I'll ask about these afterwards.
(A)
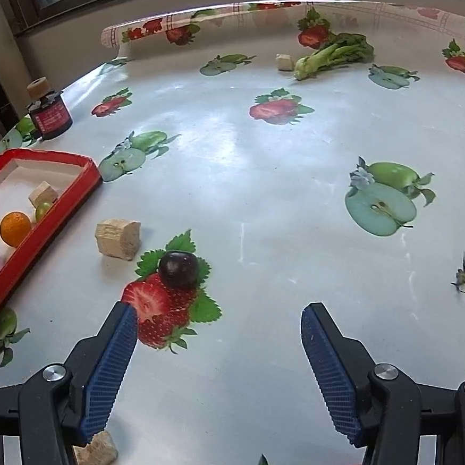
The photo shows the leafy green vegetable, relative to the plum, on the right.
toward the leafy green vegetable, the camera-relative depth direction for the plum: farther
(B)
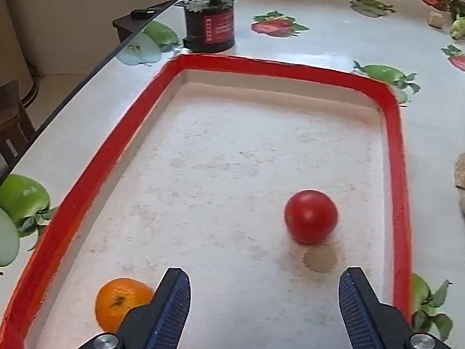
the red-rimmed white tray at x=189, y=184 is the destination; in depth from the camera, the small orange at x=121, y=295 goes farther
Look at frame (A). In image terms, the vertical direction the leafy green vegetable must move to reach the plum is down.
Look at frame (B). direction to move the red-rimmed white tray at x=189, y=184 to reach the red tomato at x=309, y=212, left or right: right
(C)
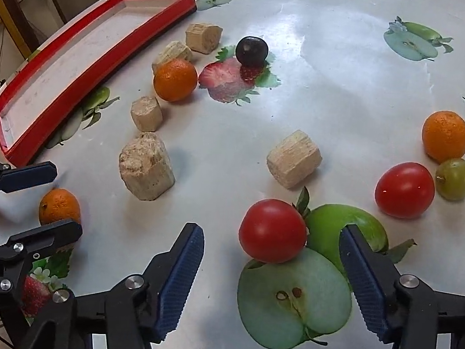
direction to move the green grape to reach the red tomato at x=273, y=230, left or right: left
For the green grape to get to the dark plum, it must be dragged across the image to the left.
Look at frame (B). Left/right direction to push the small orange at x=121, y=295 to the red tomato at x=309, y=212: right.
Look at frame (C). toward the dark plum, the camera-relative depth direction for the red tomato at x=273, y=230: farther
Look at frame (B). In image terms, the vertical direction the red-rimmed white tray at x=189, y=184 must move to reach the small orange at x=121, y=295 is down.
